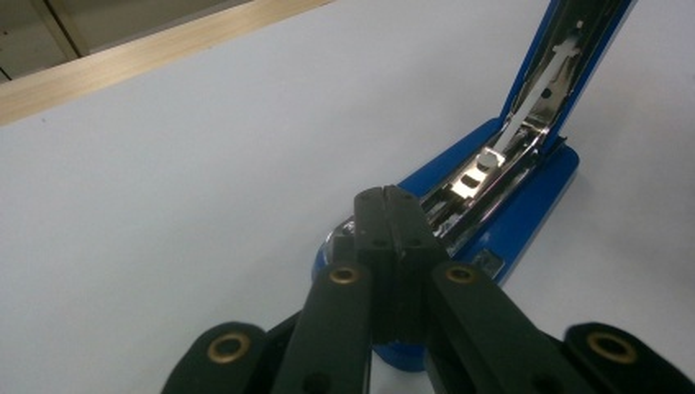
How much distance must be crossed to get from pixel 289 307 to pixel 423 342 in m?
0.063

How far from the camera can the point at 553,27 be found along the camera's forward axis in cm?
12.6

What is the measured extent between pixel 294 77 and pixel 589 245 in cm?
18.5

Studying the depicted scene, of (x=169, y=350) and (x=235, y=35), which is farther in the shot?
(x=235, y=35)

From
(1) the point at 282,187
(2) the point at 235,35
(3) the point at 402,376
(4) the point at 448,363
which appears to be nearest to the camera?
(4) the point at 448,363

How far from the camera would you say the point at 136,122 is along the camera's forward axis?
0.198 meters

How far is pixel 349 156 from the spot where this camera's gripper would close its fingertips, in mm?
74

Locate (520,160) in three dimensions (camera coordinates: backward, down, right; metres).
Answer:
(-0.140, -0.015, 0.068)

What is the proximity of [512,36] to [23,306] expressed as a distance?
32.2 cm

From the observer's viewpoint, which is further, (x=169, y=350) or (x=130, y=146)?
(x=130, y=146)

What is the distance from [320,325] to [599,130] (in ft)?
0.677

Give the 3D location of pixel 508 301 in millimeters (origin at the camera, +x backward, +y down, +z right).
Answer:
(-64, 19, 29)

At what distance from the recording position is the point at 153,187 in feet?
0.547

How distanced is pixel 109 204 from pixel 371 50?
0.622 ft

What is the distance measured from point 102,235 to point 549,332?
0.178 meters

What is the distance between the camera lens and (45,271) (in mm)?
138

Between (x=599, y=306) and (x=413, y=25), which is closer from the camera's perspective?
(x=599, y=306)

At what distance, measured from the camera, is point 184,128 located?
0.195 metres

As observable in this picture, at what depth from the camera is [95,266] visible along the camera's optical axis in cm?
13.9

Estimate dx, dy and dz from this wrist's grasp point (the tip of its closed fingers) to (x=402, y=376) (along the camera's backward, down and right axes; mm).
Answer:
(-1, 50, 8)

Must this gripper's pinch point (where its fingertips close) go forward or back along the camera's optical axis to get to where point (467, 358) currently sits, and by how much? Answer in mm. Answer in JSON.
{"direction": "back", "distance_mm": 57}

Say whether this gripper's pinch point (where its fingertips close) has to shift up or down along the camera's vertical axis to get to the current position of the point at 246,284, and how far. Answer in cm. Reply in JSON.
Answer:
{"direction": "down", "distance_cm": 2.6}

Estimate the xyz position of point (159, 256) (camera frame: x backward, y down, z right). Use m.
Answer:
(-0.143, 0.024, -0.076)

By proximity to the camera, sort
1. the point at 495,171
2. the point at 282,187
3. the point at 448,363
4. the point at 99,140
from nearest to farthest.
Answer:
the point at 448,363, the point at 495,171, the point at 282,187, the point at 99,140

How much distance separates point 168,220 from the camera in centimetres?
15.5

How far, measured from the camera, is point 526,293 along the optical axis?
5.23 inches

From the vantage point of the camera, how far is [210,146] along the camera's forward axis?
0.186m
